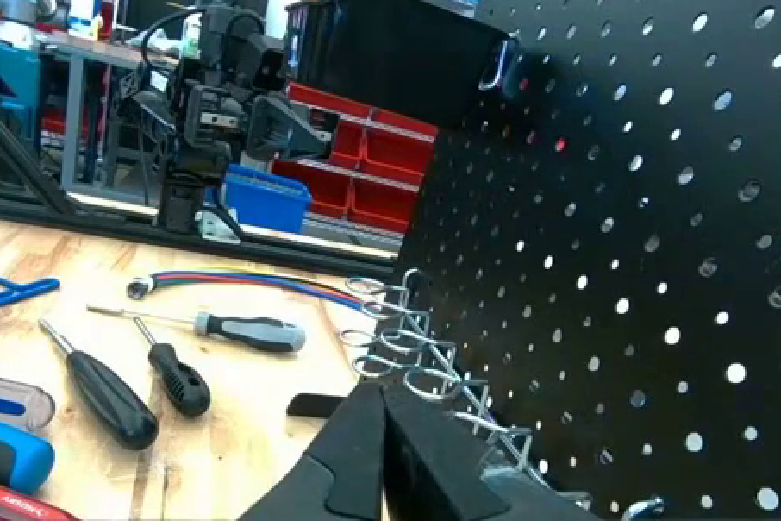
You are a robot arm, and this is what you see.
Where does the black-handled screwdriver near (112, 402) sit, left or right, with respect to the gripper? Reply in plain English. The lateral correction needed for the black-handled screwdriver near (112, 402) is to the left.
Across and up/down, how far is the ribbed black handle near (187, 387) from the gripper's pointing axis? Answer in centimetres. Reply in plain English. To line the gripper up with the ribbed black handle near (187, 387) in its own frame, it should move 10.8 cm left and 13.2 cm down.
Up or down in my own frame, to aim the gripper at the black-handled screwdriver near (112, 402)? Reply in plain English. In gripper coordinates, the vertical direction toward the black-handled screwdriver near (112, 402) is down.
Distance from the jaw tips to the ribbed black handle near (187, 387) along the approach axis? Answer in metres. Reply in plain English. Along the gripper's pointing direction, the ribbed black handle near (187, 387) lies ahead of the fingertips by 0.247 m.
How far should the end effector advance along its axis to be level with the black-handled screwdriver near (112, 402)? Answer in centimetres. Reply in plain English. Measured along the approach axis, the fingertips are short of the black-handled screwdriver near (112, 402) by 20.7 cm.
